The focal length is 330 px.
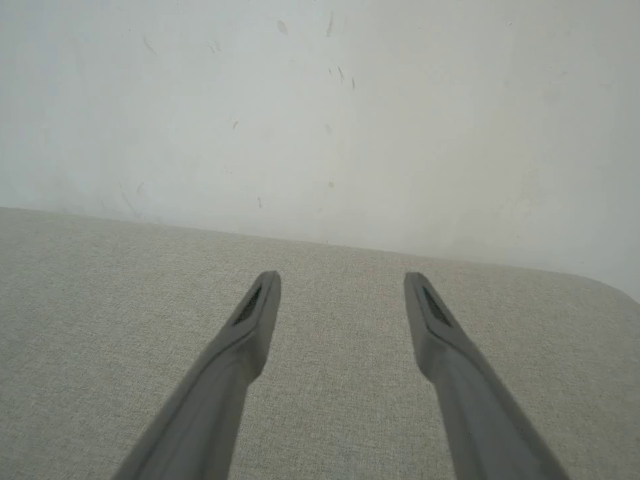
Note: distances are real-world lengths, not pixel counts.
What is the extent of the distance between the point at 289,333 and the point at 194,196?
40.1 centimetres

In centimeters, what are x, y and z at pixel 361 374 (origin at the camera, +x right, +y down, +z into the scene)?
(3.4, 10.8, 26.4)

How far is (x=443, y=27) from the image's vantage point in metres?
0.389

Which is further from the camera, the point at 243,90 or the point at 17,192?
the point at 17,192

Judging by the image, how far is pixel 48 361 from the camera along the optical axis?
0.889 feet

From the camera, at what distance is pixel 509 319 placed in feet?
1.056

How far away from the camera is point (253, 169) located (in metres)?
0.555

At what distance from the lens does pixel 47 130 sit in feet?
1.951

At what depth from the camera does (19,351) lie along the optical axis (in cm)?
27.7

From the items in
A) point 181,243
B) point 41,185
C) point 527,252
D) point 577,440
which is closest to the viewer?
point 577,440

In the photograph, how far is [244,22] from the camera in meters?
0.437

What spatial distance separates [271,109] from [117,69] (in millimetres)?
244

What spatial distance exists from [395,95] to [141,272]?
15.16 inches

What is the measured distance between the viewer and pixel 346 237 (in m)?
0.588

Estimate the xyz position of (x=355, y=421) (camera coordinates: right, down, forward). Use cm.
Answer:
(2.5, 12.9, 23.2)

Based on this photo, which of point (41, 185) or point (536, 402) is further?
point (41, 185)

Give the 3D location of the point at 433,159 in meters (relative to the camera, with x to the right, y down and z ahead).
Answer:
(0.168, -0.121, 0.482)

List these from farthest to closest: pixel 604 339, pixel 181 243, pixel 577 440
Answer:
pixel 181 243 → pixel 604 339 → pixel 577 440

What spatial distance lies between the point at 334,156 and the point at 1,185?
2.257 ft

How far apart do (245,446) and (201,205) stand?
18.72 inches

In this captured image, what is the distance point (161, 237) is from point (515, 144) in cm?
50.2

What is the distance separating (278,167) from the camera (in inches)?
21.41

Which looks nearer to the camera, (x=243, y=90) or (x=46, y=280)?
(x=46, y=280)
